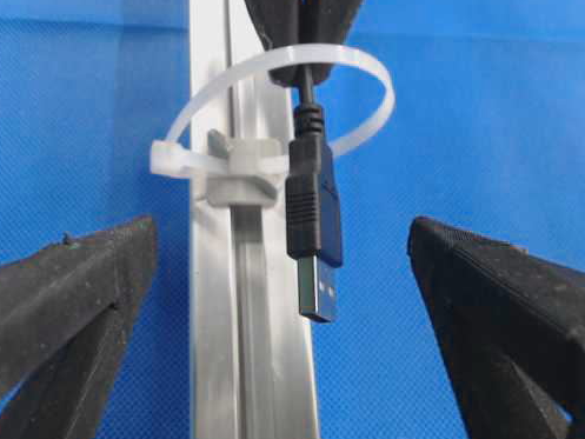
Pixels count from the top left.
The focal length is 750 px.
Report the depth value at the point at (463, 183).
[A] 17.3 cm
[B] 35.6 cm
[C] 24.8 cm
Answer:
[C] 24.8 cm
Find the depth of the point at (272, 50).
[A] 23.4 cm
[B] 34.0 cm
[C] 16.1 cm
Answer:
[C] 16.1 cm
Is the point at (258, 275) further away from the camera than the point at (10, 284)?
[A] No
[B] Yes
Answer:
[B] Yes
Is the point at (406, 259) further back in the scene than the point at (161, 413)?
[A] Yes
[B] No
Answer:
[A] Yes
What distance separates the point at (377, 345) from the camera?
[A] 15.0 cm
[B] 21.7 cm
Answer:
[B] 21.7 cm
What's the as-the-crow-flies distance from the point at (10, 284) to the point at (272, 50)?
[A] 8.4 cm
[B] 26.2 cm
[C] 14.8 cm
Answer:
[A] 8.4 cm
